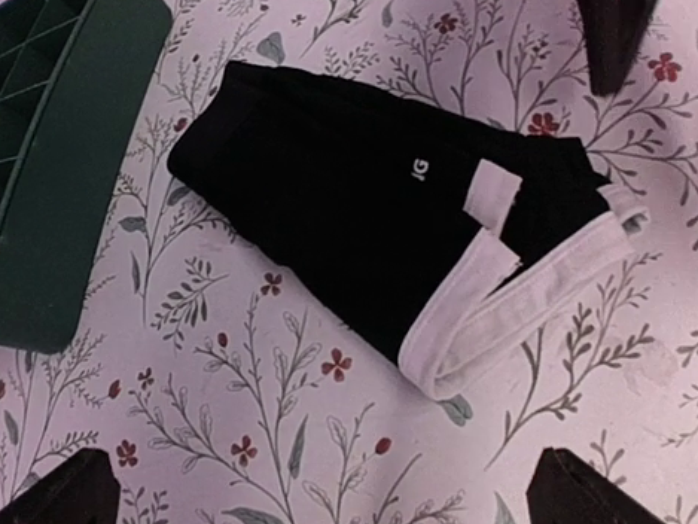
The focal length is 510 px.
Measured from the camera, point (142, 148) sits behind point (561, 282) by 0.136 m.
The camera is separated from point (101, 60) by 0.292 m.
The distance from the camera to point (447, 20) is 0.261 m.
The extra depth of point (366, 209) over point (630, 11) is 0.069 m.
Looking through the camera, point (695, 502) is about 0.151 m away.
Measured in 3D, the distance from point (447, 20) to point (366, 209) is 0.130 m.
